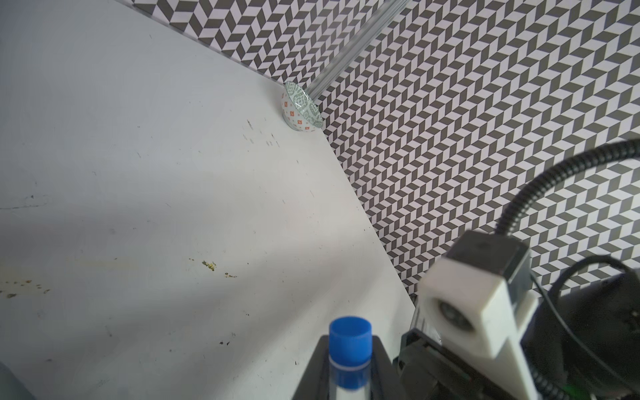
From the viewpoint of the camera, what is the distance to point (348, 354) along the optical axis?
78 mm

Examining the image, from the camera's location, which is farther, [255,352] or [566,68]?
[566,68]

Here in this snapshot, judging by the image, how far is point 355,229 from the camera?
595mm

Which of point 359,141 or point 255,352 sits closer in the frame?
point 255,352

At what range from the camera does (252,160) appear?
39.2 centimetres

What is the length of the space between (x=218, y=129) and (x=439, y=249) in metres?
0.629

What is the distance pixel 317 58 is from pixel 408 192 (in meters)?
0.453

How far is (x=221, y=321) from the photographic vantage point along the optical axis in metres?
0.239

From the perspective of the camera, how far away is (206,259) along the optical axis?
0.837ft

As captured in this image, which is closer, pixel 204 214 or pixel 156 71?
pixel 204 214

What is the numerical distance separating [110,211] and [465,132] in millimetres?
707

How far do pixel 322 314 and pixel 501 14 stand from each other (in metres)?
0.748

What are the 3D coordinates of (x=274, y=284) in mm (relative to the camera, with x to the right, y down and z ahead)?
(-84, 98, 313)

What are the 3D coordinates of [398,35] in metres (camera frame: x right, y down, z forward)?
(0.181, -0.463, 0.630)

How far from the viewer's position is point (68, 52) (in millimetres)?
241

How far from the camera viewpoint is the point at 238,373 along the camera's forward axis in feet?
0.754

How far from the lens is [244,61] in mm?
516
